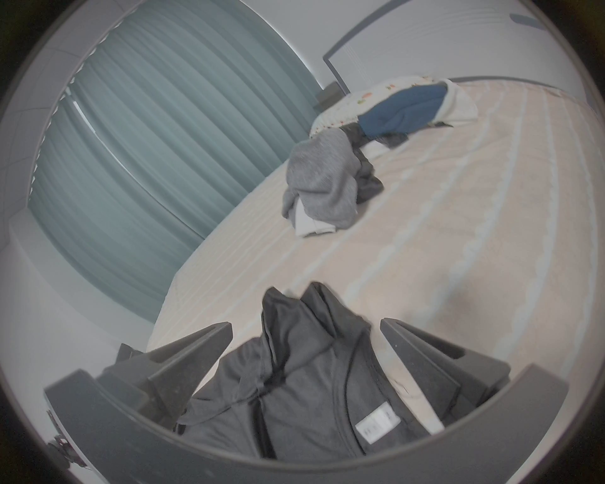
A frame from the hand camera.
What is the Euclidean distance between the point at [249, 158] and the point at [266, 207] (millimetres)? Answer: 892 millimeters
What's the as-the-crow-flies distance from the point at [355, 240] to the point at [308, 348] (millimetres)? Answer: 151 millimeters
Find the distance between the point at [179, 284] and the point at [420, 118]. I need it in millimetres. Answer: 1261 millimeters
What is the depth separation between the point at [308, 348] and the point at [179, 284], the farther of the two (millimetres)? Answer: 660 millimeters
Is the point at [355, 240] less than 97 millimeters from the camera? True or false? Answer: false
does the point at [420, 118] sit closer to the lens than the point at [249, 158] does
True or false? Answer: true
